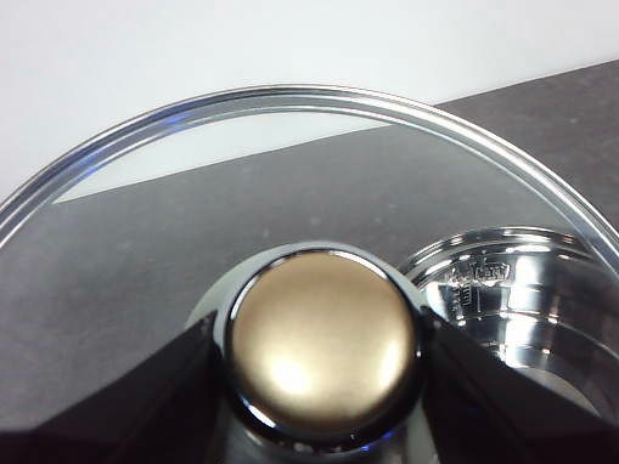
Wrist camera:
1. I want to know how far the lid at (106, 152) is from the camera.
About 168 millimeters
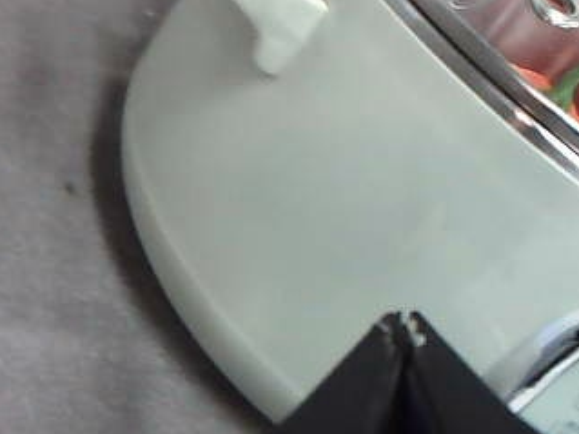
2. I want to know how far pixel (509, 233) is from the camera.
About 186 millimeters
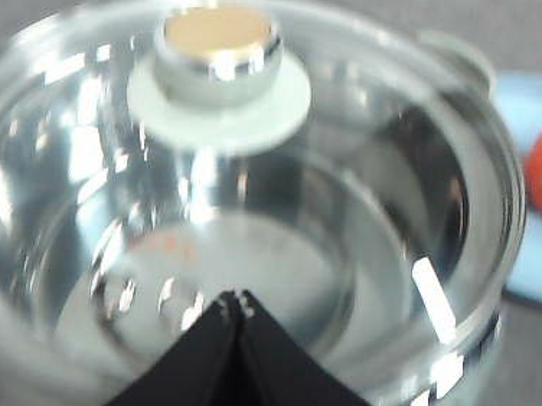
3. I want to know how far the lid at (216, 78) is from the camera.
About 220 millimeters
